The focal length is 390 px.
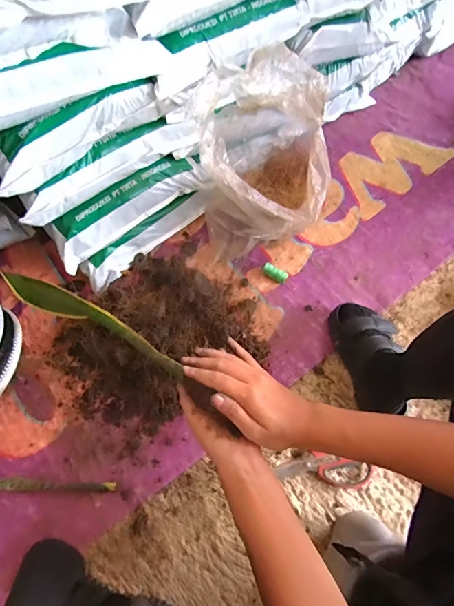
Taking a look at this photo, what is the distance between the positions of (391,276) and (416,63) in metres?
0.685

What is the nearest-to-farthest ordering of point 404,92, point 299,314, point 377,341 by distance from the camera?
point 377,341 → point 299,314 → point 404,92

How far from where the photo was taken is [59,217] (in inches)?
27.90

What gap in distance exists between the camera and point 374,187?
0.912m

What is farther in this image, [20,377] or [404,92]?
[404,92]

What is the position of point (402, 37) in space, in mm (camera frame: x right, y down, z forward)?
(443, -669, 978)

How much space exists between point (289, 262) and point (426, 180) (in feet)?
1.326

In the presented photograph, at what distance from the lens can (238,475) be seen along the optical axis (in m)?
0.391

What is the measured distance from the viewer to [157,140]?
0.702m

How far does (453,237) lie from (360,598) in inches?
28.34

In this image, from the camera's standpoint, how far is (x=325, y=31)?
2.545 ft

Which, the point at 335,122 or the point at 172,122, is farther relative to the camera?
the point at 335,122

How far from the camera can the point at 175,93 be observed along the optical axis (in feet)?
2.132

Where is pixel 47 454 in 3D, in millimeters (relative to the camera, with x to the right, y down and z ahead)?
(-310, 261, 671)

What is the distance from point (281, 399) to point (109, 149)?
0.516 m

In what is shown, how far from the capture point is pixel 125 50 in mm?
577

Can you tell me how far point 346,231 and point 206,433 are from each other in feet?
2.051

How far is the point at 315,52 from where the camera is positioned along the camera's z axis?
78.9 centimetres

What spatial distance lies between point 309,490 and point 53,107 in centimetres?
72.6

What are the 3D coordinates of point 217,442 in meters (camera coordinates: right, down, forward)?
(-0.010, 0.143, 0.399)

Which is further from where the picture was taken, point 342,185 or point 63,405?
point 342,185

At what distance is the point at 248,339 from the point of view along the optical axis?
746 millimetres

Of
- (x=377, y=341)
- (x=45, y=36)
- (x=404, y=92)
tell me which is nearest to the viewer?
(x=45, y=36)
